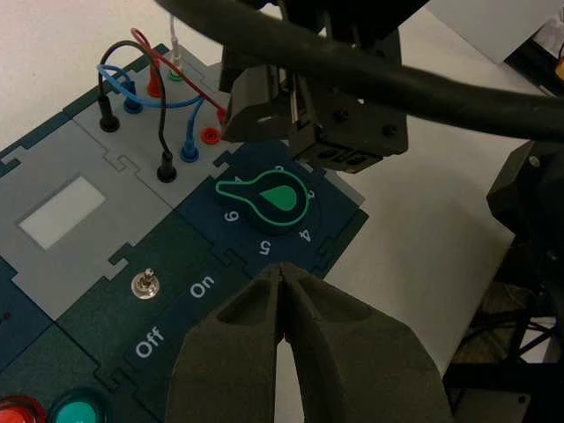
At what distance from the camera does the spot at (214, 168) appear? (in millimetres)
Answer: 279 mm
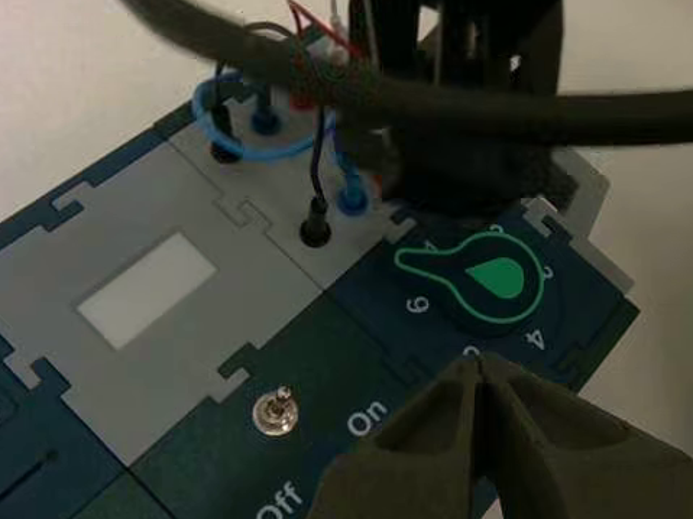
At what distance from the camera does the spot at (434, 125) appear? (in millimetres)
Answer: 86 mm
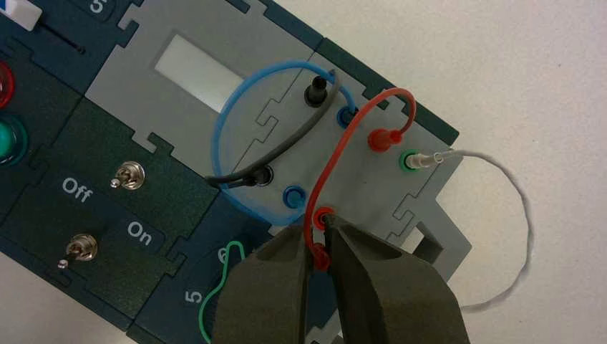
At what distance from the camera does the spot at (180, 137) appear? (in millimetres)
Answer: 183 mm
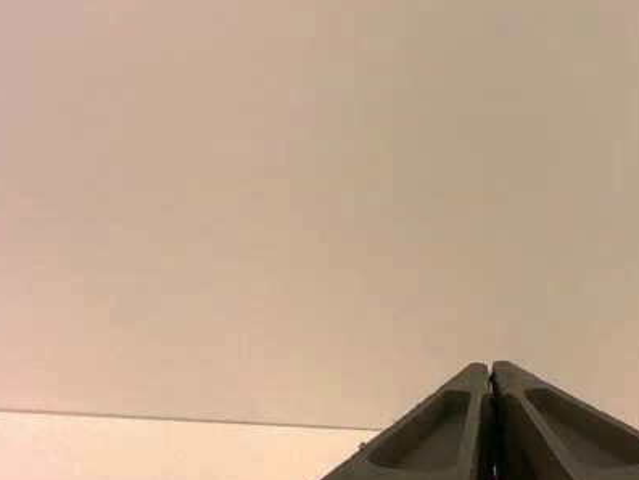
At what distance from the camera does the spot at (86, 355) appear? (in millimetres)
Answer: 629 mm
